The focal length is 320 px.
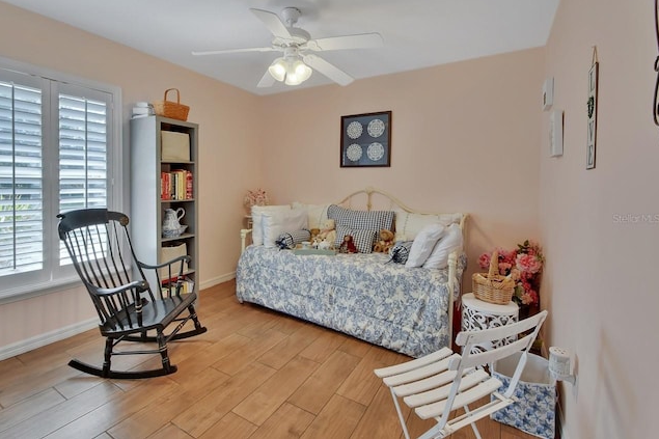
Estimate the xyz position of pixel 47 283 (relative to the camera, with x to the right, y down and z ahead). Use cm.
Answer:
(-216, 49, 247)

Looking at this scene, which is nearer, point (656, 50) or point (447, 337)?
point (656, 50)

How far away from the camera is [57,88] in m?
2.47

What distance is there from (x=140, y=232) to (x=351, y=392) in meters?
2.29

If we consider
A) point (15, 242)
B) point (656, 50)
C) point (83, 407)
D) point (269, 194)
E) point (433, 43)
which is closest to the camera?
point (656, 50)

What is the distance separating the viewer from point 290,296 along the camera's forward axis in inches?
118

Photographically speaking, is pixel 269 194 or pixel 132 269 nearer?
pixel 132 269

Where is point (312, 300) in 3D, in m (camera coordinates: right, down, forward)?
(-0.15, 0.72, 2.87)

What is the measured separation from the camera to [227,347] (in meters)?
2.52

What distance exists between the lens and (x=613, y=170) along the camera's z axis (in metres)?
1.07

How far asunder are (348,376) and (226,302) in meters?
1.77

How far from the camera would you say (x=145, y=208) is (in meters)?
2.89

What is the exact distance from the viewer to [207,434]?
1637 millimetres

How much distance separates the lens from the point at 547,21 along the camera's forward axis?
7.79 feet

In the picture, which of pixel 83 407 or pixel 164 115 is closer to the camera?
pixel 83 407

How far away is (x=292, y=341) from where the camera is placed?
264 cm

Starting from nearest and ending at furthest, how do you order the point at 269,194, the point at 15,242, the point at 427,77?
1. the point at 15,242
2. the point at 427,77
3. the point at 269,194

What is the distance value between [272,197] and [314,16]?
252 cm

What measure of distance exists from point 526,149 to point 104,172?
373 centimetres

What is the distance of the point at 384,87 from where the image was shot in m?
3.53

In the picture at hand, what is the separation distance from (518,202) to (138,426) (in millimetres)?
3237

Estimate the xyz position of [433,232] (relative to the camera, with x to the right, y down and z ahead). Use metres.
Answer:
(0.81, 0.11, 2.52)

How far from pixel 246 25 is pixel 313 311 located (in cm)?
241
